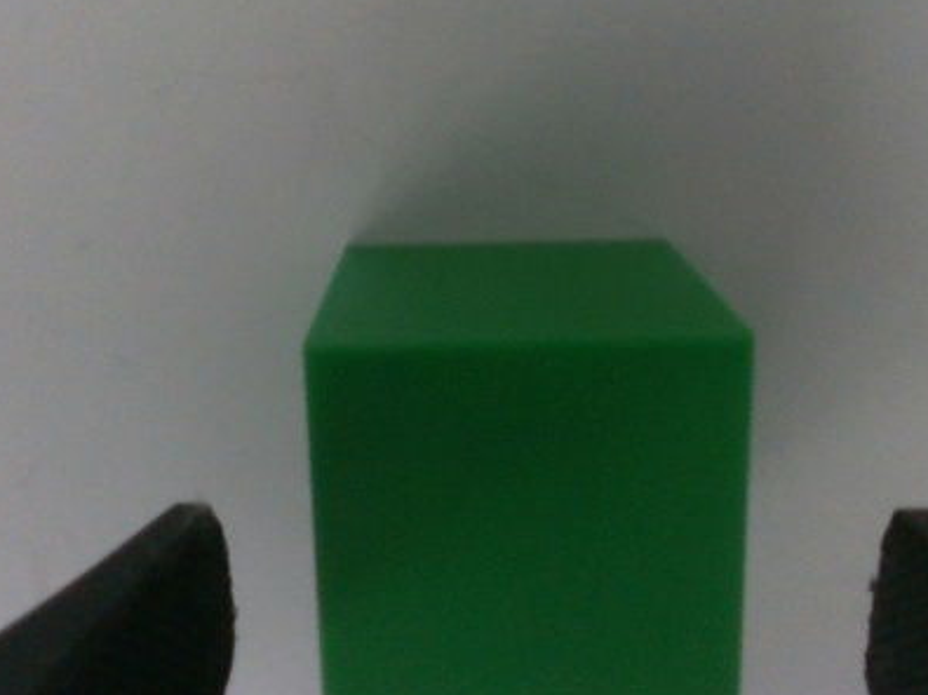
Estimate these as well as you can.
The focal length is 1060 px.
Q1. What two moves in the plane normal to the approach direction would put the TCP in line with the cube seen at 527,475? No need to be exact.
A1. 3 millimeters to the left, 16 millimeters up

Q2. What distance separates the cube seen at 527,475 from the camera? No need to be exact.
A2. 112 millimeters

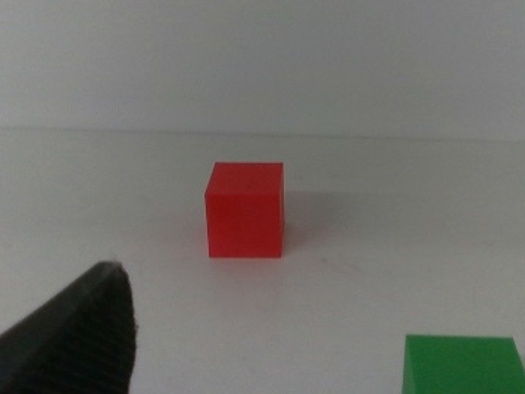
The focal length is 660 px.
Q3. What two moves in the plane normal to the approach direction would put the TCP in line with the green cube seen at 462,363? No need to be exact.
A3. 63 millimeters to the right, 117 millimeters down

Q4. What distance separates the green cube seen at 462,363 from the camera? No need to be exact.
A4. 281 millimeters

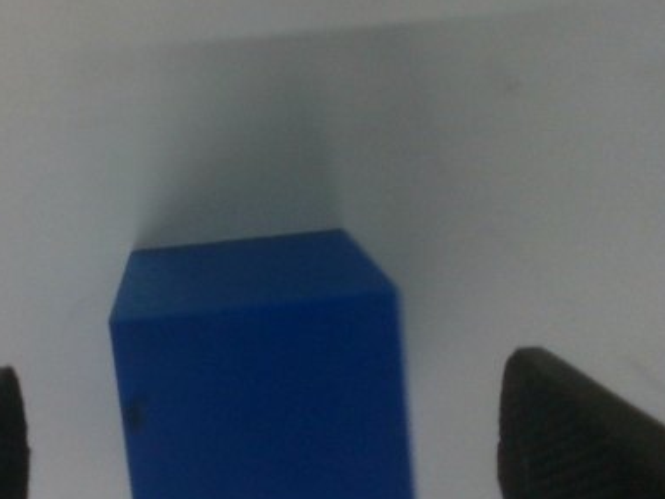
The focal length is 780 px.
Q5. What distance separates the blue cube seen at 261,377 from the camera? No need to be exact.
A5. 129 millimeters

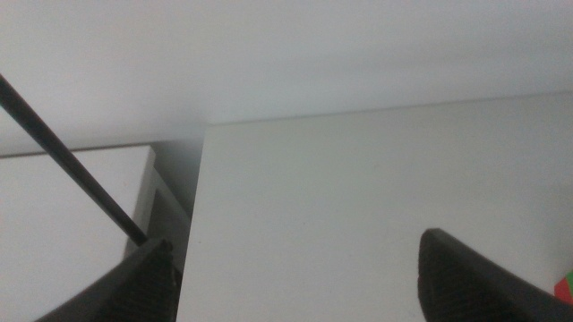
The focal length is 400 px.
Q6. What distance separates the dark rod seen at 67,156 from the camera? No need to be exact.
A6. 412 millimeters

